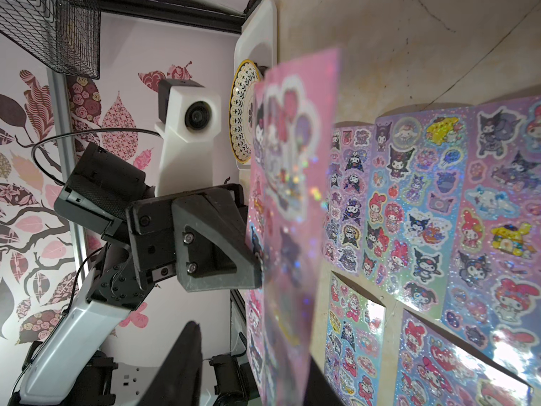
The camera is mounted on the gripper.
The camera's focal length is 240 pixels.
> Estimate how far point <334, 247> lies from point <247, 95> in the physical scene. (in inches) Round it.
15 inches
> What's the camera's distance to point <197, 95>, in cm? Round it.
15 centimeters
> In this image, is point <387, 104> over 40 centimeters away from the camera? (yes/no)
no
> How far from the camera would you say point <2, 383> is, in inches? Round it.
22 inches
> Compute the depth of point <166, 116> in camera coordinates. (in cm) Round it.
16 centimeters
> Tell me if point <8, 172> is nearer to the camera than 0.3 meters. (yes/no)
no
